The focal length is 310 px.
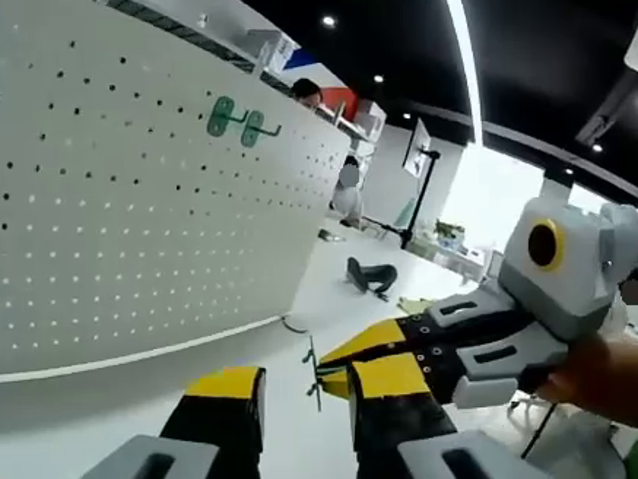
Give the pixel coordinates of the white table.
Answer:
[45,434]

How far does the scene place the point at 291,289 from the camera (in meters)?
0.595

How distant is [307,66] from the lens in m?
3.778

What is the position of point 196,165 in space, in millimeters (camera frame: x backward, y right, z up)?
(-307, -132, 78)

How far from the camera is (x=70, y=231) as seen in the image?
21.4 cm

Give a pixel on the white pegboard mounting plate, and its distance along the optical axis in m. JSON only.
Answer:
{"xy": [75, 200], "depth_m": 0.208}

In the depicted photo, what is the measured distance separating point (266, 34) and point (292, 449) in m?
3.182

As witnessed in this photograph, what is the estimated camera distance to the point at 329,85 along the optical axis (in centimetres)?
433.0

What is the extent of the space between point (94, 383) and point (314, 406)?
0.950 ft

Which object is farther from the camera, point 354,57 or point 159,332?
point 354,57

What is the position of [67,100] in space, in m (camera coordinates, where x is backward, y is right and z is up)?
(-0.166, -0.199, 0.109)

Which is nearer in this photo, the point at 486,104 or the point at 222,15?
the point at 222,15

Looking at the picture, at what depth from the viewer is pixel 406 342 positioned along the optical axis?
15.1cm

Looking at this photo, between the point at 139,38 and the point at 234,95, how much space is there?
13.0 centimetres

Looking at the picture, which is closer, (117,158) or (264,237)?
(117,158)

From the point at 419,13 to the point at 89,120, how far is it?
3376 millimetres

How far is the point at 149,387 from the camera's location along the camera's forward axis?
0.301 m

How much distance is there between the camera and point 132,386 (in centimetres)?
28.7

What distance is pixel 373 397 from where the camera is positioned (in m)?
0.079
